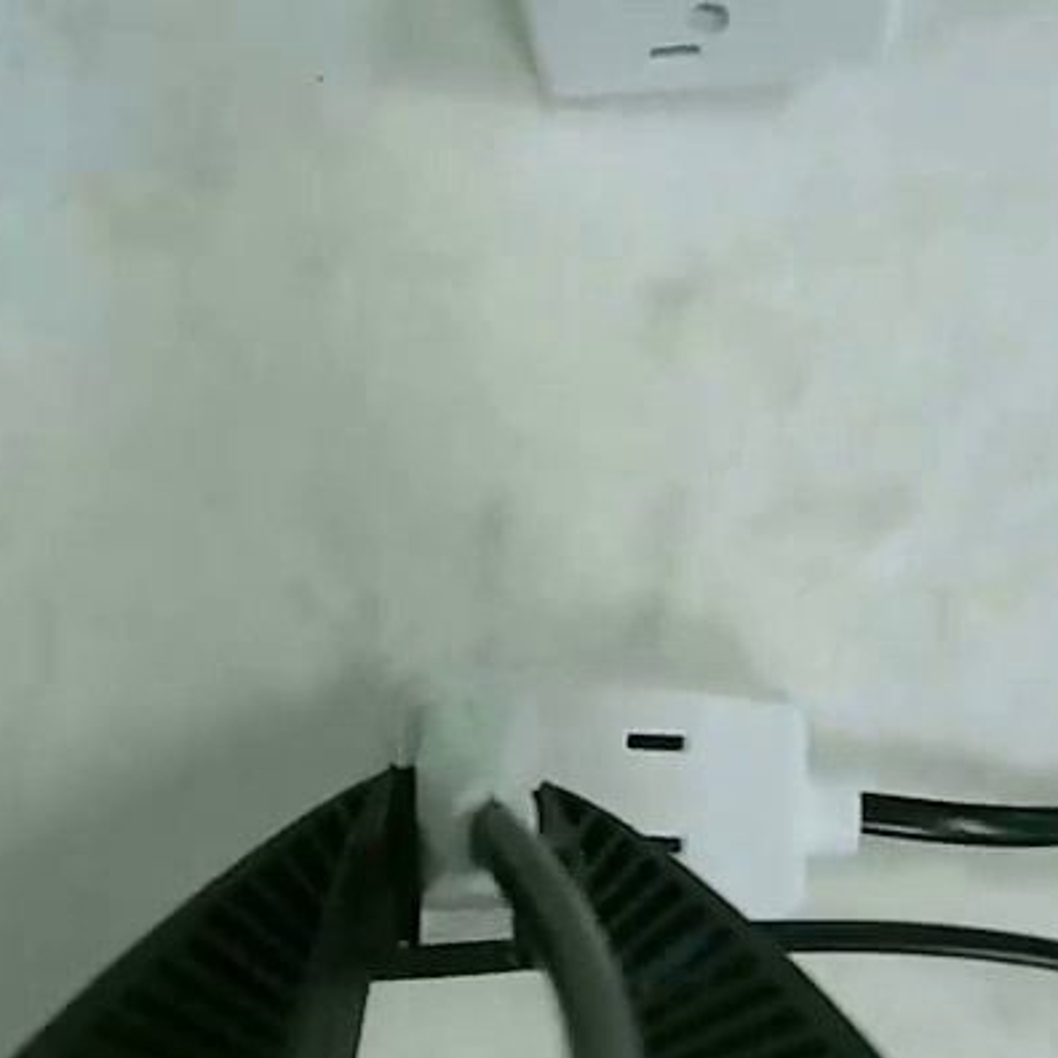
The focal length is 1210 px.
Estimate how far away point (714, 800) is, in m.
0.155
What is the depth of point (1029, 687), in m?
0.159
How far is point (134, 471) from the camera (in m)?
0.166
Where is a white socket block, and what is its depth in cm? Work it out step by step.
Location: (597, 46)
Edge pixels: (535, 49), (880, 49)
Span in pixels = 880 - 535 = 345 px
Actual span ≈ 4.5 cm
Depth = focal length · actual span / span in pixels = 1210 · 4.5 / 345 = 15.8 cm
